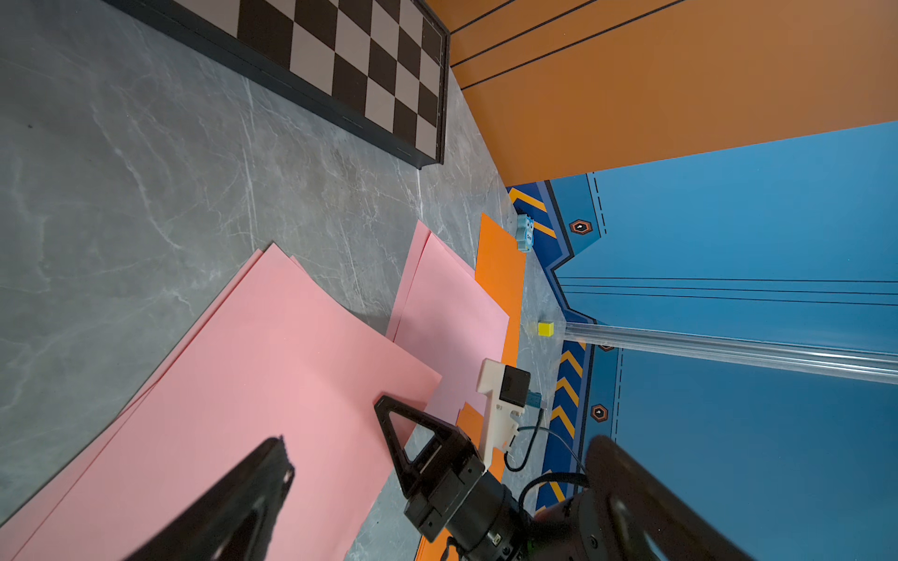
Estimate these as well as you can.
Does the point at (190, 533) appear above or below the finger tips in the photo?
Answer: In the photo, the point at (190, 533) is below the finger tips.
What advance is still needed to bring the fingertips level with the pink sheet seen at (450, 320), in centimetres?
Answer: Around 32.8 centimetres to go.
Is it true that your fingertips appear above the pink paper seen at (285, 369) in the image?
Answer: No.
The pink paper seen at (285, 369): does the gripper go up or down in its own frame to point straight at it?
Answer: Shift down.
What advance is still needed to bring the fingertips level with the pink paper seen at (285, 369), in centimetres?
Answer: Around 14.5 centimetres to go.
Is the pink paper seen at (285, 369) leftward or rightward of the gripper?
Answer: Left, no doubt.
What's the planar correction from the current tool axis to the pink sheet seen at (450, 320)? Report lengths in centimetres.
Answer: Move 1.7 centimetres to the right and 17.9 centimetres down.
